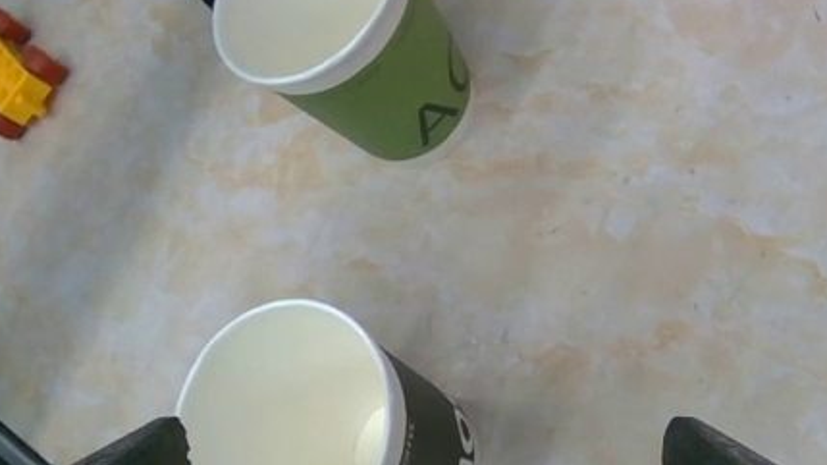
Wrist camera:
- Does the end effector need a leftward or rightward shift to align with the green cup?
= left
